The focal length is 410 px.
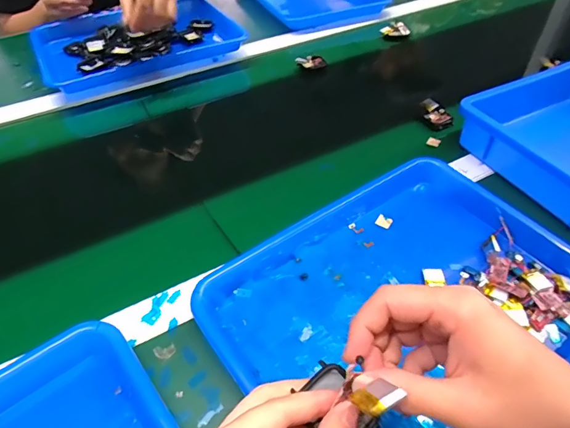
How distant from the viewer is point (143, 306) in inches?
15.25

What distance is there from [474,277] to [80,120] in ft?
1.972

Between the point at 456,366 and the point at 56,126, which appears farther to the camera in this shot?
the point at 56,126

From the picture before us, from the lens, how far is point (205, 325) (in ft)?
1.145

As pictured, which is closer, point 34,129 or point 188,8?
point 34,129

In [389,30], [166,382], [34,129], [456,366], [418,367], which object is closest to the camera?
[456,366]

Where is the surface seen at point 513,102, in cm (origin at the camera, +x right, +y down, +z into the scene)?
(37.2, -18.1, 67.0)

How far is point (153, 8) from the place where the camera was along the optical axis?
576 millimetres

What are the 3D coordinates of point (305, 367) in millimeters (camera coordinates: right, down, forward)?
(17, 127, 342)

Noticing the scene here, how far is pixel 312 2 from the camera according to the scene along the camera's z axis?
43.61 inches

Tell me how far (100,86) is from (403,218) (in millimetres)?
504

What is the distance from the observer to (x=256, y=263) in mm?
408

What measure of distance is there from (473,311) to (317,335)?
17.3 cm

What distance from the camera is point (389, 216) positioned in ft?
1.511

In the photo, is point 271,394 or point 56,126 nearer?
point 271,394

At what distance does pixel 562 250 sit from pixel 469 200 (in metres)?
0.099

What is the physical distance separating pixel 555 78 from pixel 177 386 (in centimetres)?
66.7

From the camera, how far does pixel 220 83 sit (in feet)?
2.490

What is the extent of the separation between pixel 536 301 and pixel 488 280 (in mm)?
41

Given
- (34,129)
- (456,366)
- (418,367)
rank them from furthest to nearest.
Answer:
(34,129)
(418,367)
(456,366)

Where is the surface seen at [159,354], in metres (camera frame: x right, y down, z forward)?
(-0.107, 0.120, 0.354)

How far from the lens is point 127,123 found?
695 mm

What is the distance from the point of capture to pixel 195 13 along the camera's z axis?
0.796 meters
